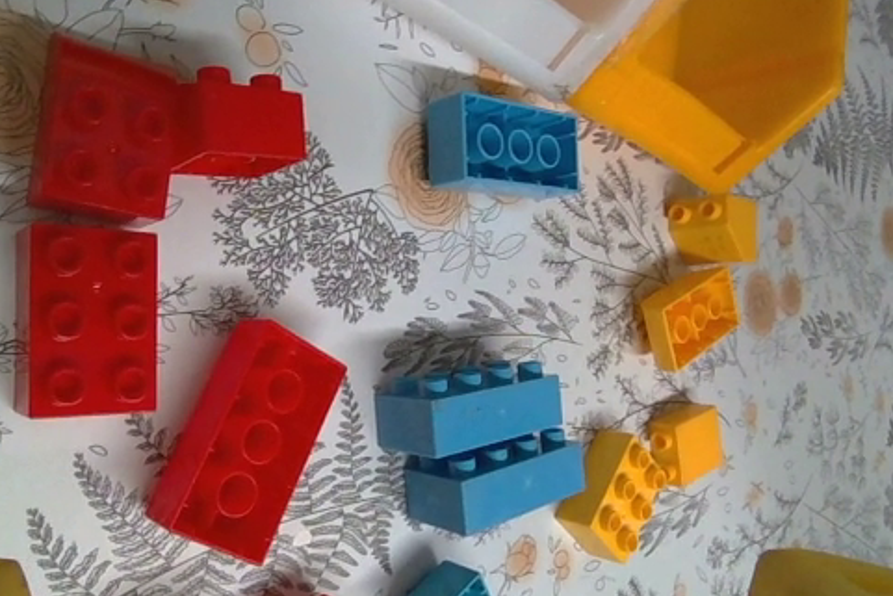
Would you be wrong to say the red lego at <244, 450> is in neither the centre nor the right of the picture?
No
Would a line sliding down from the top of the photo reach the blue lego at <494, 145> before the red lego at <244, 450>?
Yes
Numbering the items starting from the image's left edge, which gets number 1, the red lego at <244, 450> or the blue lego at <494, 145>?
The red lego
